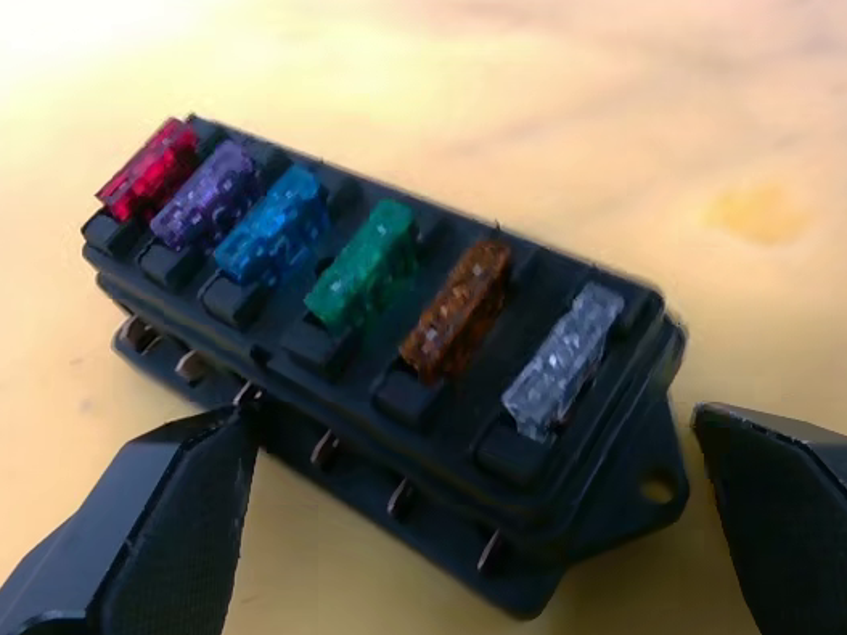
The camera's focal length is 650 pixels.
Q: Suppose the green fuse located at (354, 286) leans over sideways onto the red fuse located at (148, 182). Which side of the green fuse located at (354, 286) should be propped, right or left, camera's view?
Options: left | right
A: left
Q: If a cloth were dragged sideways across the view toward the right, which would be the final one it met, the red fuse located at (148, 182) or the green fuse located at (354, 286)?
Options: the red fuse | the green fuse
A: the green fuse
